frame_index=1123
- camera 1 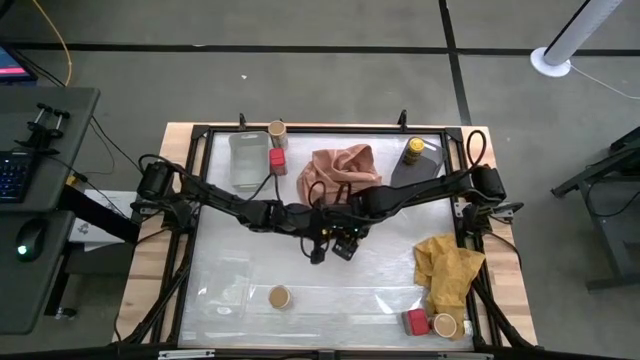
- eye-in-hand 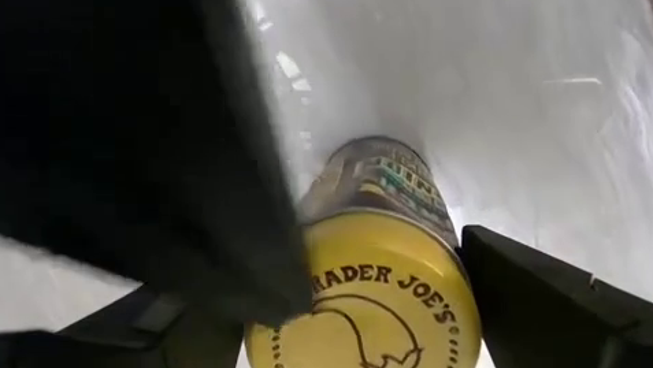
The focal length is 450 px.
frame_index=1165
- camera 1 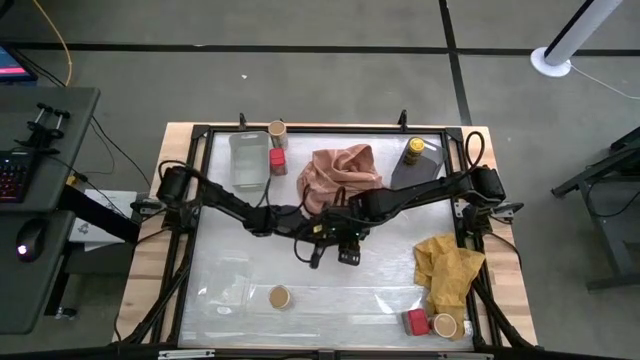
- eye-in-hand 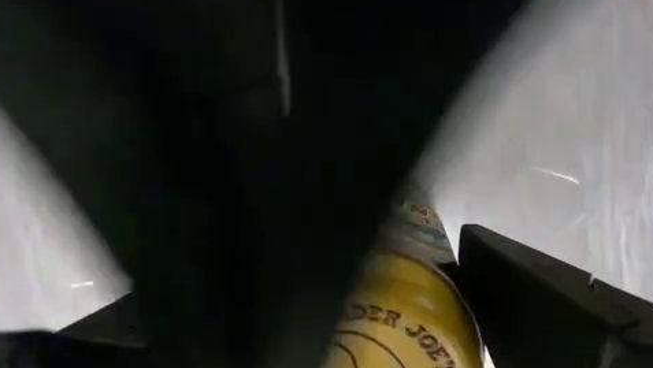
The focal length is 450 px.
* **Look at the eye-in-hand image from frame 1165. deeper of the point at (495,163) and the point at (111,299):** The point at (111,299).
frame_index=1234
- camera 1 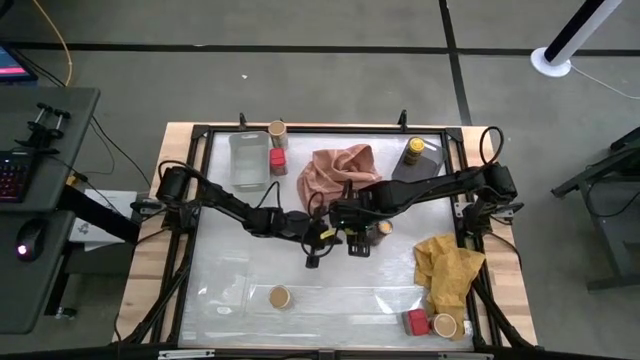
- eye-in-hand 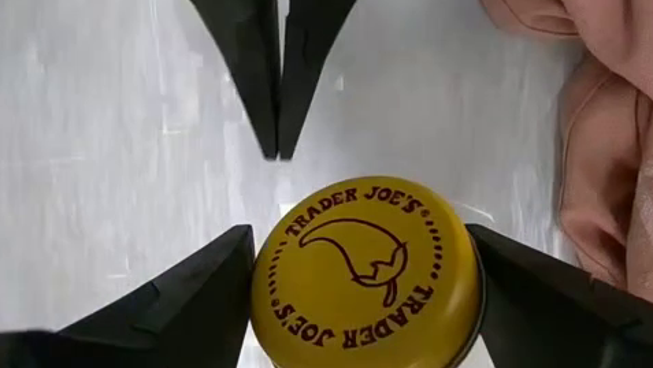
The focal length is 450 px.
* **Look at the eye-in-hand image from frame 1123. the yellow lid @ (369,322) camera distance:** 0.09 m.
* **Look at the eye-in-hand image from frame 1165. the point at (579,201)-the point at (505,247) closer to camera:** The point at (505,247).
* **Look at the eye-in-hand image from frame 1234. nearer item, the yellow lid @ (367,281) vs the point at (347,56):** The yellow lid @ (367,281).
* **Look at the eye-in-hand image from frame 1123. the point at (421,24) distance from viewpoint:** 0.18 m.
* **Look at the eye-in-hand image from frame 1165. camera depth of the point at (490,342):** 0.09 m.
